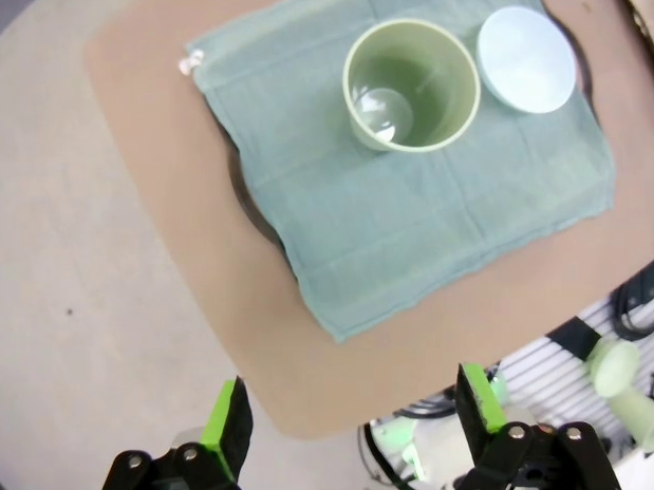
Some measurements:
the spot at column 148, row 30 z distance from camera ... 35.9 cm
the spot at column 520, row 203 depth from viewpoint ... 37.7 cm
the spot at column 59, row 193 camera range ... 122.9 cm
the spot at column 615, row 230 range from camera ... 40.0 cm
